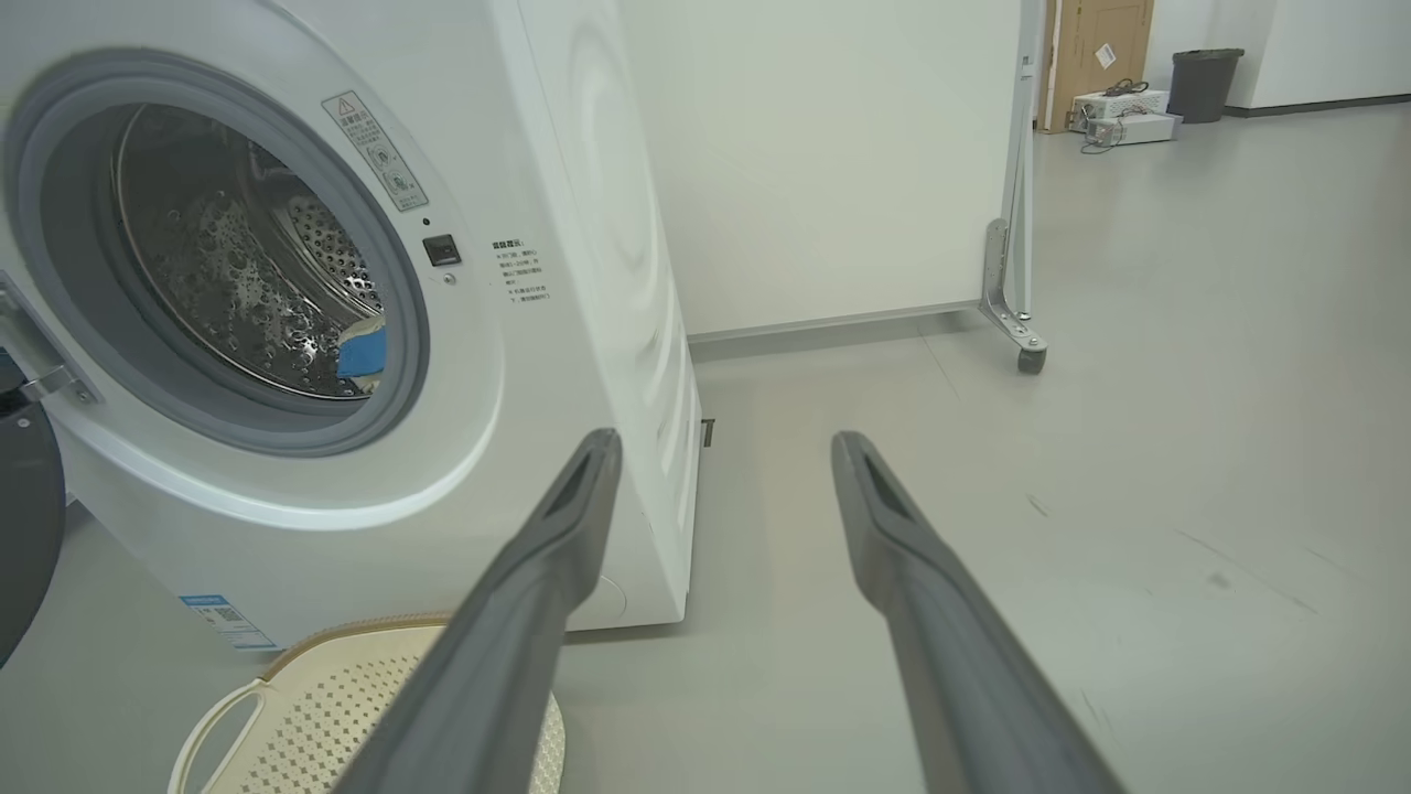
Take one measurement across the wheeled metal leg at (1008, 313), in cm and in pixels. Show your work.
Physical span: about 24.9 cm
Endpoints: (986, 244), (1028, 373)
Span in pixels = sqrt((1028 - 986)^2 + (373 - 244)^2) = 136 px
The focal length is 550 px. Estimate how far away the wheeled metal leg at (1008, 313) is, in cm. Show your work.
Depth = focal length * physical span / span in pixels = 550 * 24.9 / 136 = 100.7 cm
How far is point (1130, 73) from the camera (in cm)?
239.1
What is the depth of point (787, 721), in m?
0.531
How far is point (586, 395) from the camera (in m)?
0.440
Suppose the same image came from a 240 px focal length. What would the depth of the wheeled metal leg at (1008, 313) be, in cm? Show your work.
Depth = focal length * physical span / span in pixels = 240 * 24.9 / 136 = 43.9 cm
